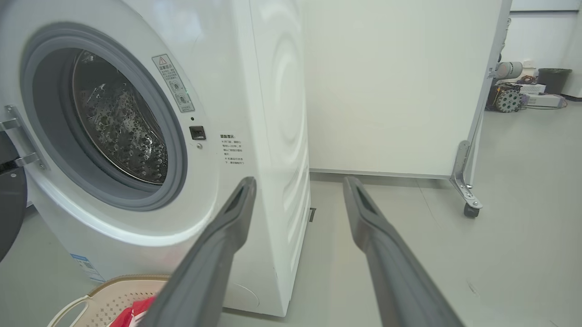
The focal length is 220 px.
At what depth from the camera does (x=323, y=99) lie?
871mm

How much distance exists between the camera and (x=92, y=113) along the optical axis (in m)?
0.467

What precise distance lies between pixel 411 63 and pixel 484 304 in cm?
74.4

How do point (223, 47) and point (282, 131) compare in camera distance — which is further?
point (282, 131)

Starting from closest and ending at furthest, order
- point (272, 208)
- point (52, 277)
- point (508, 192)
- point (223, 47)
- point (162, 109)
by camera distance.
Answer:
point (223, 47)
point (162, 109)
point (272, 208)
point (52, 277)
point (508, 192)

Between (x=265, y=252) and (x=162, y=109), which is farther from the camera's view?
(x=265, y=252)

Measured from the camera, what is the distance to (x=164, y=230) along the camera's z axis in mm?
469

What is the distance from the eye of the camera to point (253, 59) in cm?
29.0

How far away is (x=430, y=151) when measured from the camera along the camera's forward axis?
0.876 meters

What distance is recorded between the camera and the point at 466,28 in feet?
2.170

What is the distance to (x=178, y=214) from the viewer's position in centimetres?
43.9

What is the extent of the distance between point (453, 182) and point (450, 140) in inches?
7.33

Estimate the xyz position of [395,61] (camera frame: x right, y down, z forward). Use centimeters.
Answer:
(36.5, -40.6, 75.5)

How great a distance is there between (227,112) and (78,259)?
2.149ft

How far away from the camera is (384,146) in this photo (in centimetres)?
90.8

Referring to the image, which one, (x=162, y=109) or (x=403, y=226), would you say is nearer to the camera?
(x=162, y=109)

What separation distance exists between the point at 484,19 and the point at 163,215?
1040 millimetres

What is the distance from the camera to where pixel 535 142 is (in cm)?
130.8

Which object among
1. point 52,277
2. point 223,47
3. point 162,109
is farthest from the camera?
point 52,277

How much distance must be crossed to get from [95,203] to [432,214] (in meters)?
1.036

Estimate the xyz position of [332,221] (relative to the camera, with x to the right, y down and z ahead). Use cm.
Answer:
(16.3, 15.9, 84.7)

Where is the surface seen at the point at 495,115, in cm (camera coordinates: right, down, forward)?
(181.6, -56.4, 187.9)

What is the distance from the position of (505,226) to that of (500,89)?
7.073 feet
